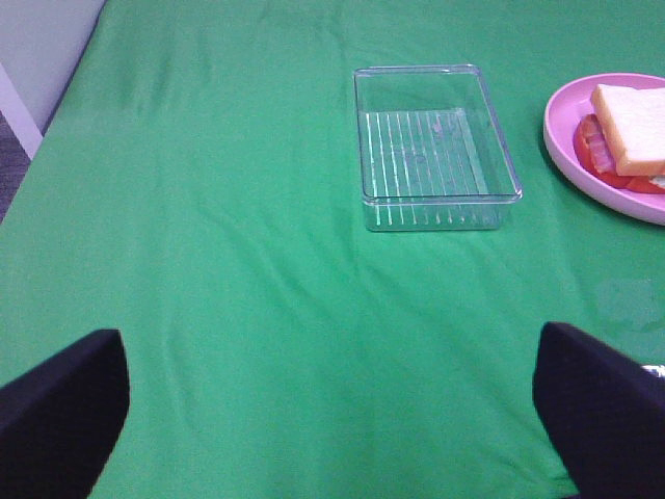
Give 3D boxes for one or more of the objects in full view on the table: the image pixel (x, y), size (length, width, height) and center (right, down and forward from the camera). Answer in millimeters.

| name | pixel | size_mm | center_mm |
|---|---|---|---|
| clear plastic container | [433, 152] | [195, 130, 46] | [92, -104, 500] |

